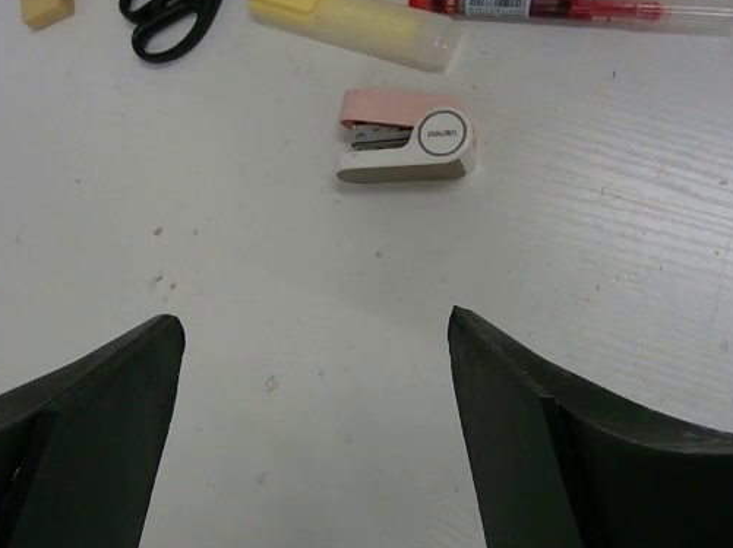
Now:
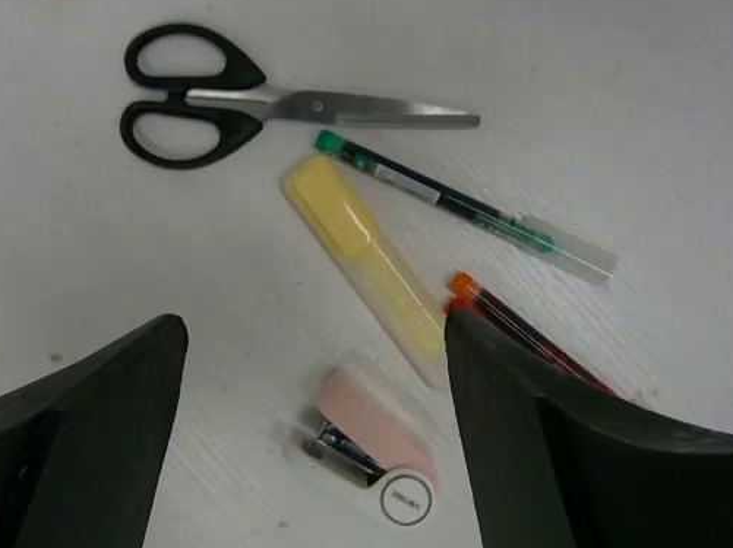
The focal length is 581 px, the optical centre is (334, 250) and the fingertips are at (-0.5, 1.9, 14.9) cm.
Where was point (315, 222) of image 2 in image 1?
[278, 9]
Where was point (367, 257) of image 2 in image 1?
[324, 1]
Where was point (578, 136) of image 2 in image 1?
out of view
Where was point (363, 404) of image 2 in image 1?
[376, 96]
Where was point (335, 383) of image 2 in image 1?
[351, 99]
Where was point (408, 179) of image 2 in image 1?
out of view
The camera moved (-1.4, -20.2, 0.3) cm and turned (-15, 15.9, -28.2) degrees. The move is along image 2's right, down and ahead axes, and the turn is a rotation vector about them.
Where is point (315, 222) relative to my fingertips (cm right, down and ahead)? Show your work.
Match in image 1: (278, 9)
Lens distortion: small
Corrected for the turn = (278, 9) rotated by (15, -15.9, 28.2) degrees = (282, -247)
Shift in y = -247 - 222 = -469 px
Pixels from centre = -247 - 250 = -497 px
Depth = (focal length × move down - pixels from centre × move ahead) / shift = (581 × (-20.2) - (-497) × 0.3) / (-469) = (-11736.2 - (-149.1)) / (-469) = -11587.1 / (-469) = 24.7 cm
Right of the camera = (x - centre x) × depth / focal length = (315 - 334) × 24.7 / 581 = -0.8 cm
Down from the camera = (y - centre y) × depth / focal length = (222 - 250) × 24.7 / 581 = -1.2 cm
From the fingertips = (right, down, depth) - fingertips = (-0.8, -1.2, 24.7) - (-0.5, 1.9, 14.9) = (-0.3, -3.1, 9.8) cm
Would closing now pinch that exact spot? no
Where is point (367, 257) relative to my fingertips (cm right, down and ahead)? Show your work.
Match in image 1: (324, 1)
Lens distortion: small
Corrected for the turn = (324, 1) rotated by (15, -15.9, 28.2) degrees = (334, -218)
Shift in y = -218 - 257 = -475 px
Pixels from centre = -218 - 250 = -468 px
Depth = (focal length × move down - pixels from centre × move ahead) / shift = (581 × (-20.2) - (-468) × 0.3) / (-475) = (-11736.2 - (-140.4)) / (-475) = -11595.8 / (-475) = 24.4 cm
Right of the camera = (x - centre x) × depth / focal length = (367 - 334) × 24.4 / 581 = 1.4 cm
Down from the camera = (y - centre y) × depth / focal length = (257 - 250) × 24.4 / 581 = 0.3 cm
From the fingertips = (right, down, depth) - fingertips = (1.4, 0.3, 24.4) - (-0.5, 1.9, 14.9) = (1.9, -1.6, 9.5) cm
Would closing now pinch that exact spot? no
